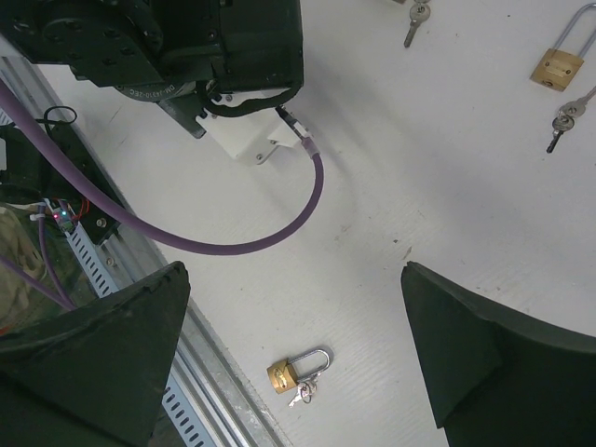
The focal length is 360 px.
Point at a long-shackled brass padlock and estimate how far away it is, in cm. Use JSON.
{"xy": [284, 379], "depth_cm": 38.7}
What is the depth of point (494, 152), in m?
0.333
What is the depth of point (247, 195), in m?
0.426
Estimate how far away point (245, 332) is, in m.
0.421
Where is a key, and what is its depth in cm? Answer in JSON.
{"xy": [563, 123], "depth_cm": 31.3}
